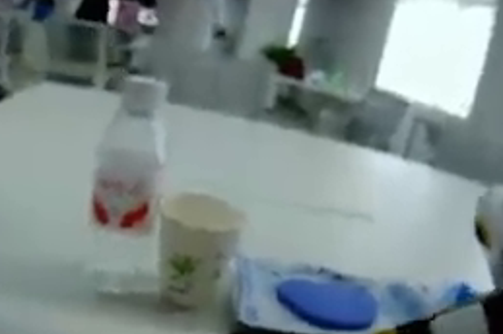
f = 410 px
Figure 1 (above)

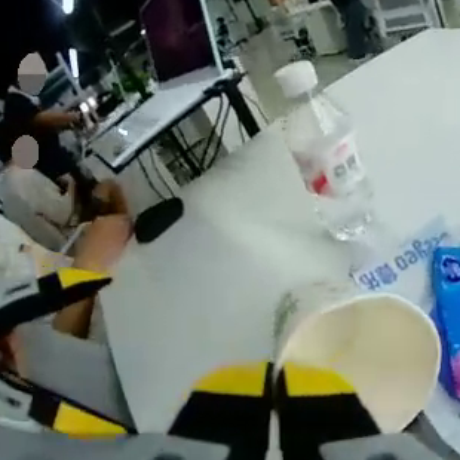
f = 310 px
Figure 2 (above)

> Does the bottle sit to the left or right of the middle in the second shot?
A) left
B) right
B)
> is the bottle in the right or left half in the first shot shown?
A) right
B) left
B)
